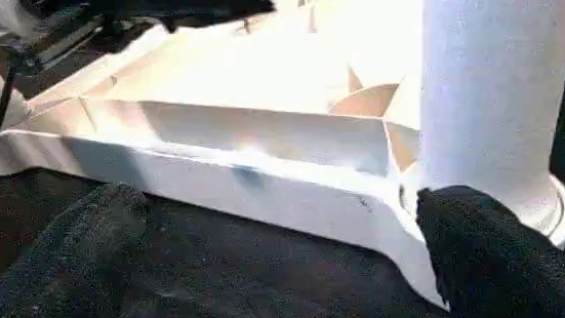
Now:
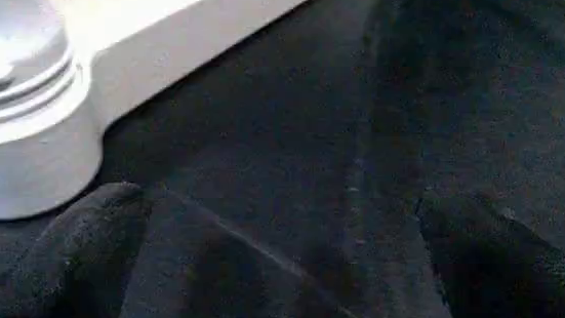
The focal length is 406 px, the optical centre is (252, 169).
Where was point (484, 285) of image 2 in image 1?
on the gripper
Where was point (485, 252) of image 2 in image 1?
on the gripper
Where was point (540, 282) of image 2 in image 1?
on the gripper
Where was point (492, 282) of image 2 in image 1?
on the gripper
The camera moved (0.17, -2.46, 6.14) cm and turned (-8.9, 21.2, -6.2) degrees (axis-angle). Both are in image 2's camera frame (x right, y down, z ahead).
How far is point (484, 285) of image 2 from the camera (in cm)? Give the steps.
Same point in image 1: it moves with the camera, so can't triangulate
Estimated depth ≈ 7.6 cm
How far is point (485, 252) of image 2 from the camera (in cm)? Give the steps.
Same point in image 1: it moves with the camera, so can't triangulate
Estimated depth ≈ 7.7 cm
